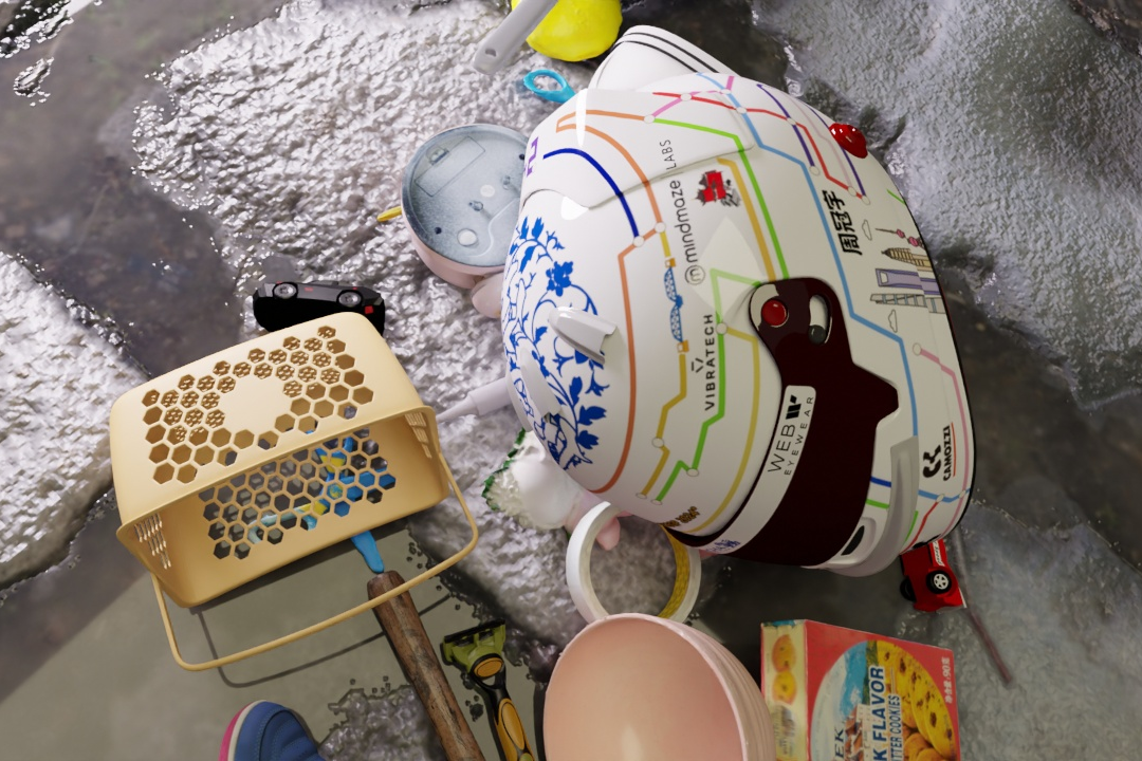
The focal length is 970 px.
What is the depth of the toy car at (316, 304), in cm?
68.2
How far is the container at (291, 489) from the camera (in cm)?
57.9
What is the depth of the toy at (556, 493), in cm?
66.0
